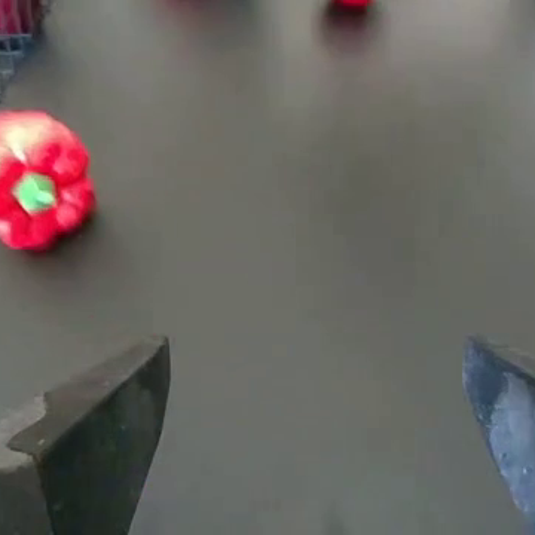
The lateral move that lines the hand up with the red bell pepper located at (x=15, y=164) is 14 centimetres to the left.
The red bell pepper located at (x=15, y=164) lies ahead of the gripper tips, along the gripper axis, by 15 centimetres.
